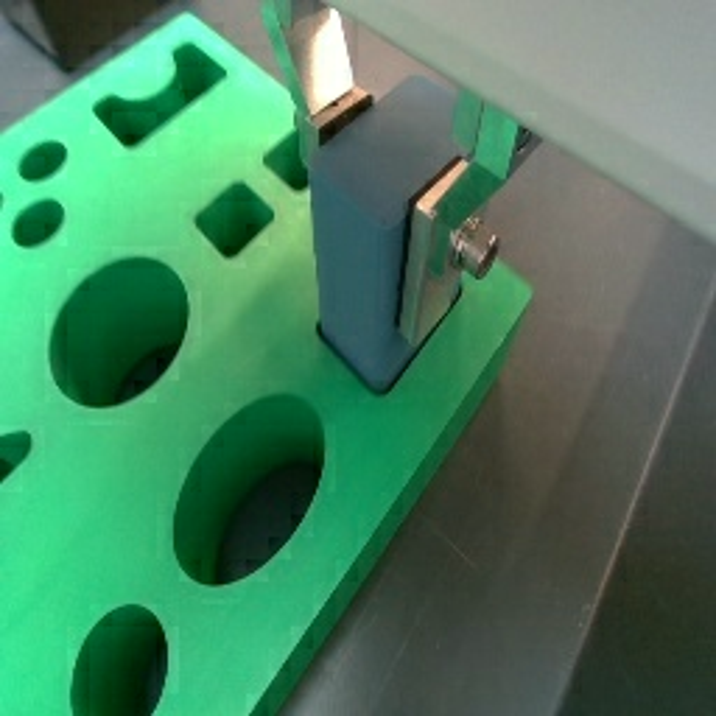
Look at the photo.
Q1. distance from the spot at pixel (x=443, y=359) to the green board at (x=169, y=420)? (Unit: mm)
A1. 100

